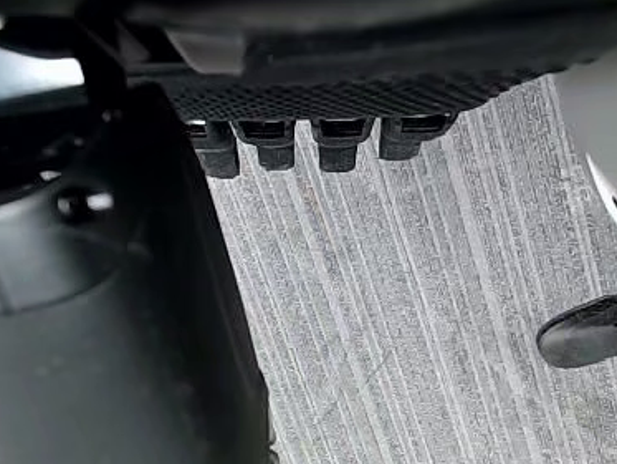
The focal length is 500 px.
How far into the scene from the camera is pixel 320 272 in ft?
2.155

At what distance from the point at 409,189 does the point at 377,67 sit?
21.79 inches

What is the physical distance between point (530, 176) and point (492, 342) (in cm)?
20.8

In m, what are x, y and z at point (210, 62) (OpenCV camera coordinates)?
(-0.012, -0.020, 0.062)

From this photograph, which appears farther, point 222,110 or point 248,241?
point 248,241

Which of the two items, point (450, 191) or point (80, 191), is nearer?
point (80, 191)

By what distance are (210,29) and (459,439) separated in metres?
0.720

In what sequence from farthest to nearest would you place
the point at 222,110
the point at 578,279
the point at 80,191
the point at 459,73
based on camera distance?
the point at 578,279, the point at 222,110, the point at 459,73, the point at 80,191

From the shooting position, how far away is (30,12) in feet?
0.161

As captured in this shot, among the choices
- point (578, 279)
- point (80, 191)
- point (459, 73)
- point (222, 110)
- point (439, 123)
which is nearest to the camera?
point (80, 191)

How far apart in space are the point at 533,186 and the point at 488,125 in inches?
3.36

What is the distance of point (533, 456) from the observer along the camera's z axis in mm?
650

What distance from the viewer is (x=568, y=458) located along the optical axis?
640 millimetres

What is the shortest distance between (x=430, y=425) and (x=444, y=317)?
0.526 feet

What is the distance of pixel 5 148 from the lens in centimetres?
5.1

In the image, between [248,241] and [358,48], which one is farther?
[248,241]

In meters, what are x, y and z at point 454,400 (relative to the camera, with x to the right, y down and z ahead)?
(0.193, 0.225, 0.657)

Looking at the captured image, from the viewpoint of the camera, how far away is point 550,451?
64.4 cm

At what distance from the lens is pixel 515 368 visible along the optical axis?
62.8 centimetres

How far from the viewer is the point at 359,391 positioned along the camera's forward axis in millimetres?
686

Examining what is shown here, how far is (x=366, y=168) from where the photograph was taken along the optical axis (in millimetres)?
610

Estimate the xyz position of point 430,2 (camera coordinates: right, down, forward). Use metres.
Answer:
(0.012, -0.023, 0.052)

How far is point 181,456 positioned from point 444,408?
0.674 m
